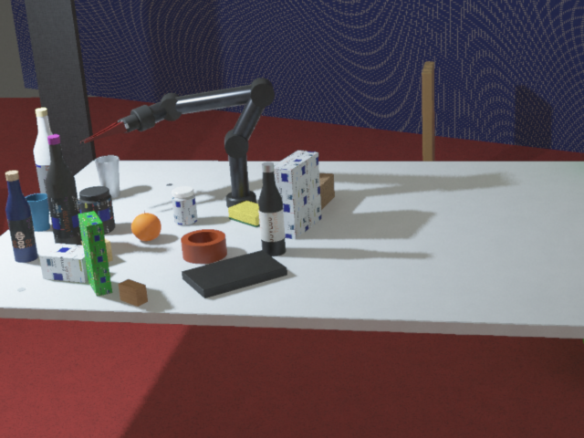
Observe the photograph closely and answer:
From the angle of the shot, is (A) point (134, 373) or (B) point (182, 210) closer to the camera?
(B) point (182, 210)

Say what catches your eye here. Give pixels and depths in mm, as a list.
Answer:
- bottle (20, 222): 2376 mm
- sponge (245, 213): 2557 mm

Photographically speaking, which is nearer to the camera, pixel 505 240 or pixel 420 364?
pixel 505 240

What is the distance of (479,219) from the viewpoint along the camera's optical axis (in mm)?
2504

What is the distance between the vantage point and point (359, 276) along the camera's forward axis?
2.22 metres

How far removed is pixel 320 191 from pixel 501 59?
309.9 cm

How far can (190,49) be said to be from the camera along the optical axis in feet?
21.80

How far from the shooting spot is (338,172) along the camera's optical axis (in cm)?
293.3

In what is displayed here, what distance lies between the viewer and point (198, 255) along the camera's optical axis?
7.651 ft

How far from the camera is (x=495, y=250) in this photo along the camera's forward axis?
2309mm

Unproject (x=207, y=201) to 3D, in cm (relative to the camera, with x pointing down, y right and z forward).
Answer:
(-5.2, -24.4, 276.4)

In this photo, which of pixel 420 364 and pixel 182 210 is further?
pixel 420 364

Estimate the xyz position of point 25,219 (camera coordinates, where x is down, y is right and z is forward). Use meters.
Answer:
(0.001, -0.666, 2.380)

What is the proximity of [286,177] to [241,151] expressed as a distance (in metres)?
0.27

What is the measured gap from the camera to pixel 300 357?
3.36m

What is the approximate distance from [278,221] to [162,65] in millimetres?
4727

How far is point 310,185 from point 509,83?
3.23 metres

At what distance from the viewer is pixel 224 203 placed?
8.969 ft
